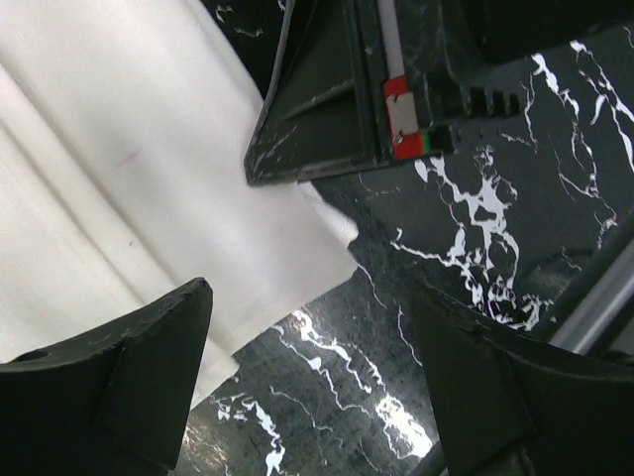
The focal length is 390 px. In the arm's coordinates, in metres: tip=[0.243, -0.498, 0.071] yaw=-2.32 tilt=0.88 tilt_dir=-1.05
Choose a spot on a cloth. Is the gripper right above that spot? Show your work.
Cloth: at (131, 104)
Going straight down, the gripper lands at: (279, 274)
Gap right in the image ≈ -0.069 m
Gap up in the image ≈ 0.078 m
Image right, in the arm's axes = (cos(yaw), sin(yaw)) = (cos(-2.32), sin(-2.32)) = (-0.681, -0.732)
Image up, in the arm's axes = (-sin(yaw), cos(yaw)) = (0.732, -0.681)
Move = gap right · image right + gap up · image up = -0.069 · (-0.681, -0.732) + 0.078 · (0.732, -0.681) = (0.104, -0.003) m
Goal = tip + move = (0.243, -0.498) + (0.104, -0.003) = (0.347, -0.501) m
Length of the move = √(0.104² + (-0.003)²) = 0.104 m
Lined up (within 0.02 m)? 0.104 ≥ 0.02, so no
